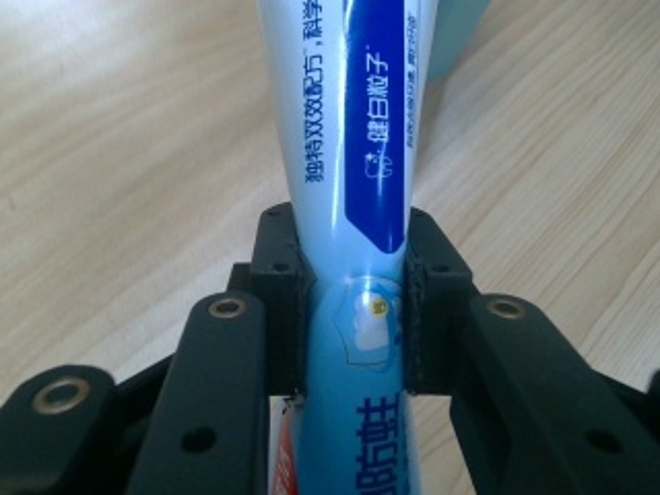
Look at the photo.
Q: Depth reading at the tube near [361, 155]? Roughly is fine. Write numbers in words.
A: Three inches.
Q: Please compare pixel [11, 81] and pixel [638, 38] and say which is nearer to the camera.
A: Pixel [11, 81].
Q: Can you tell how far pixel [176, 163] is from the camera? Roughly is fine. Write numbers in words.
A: Eight inches.
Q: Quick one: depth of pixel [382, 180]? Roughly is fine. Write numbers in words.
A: Three inches.
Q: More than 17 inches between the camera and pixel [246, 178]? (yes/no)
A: No.
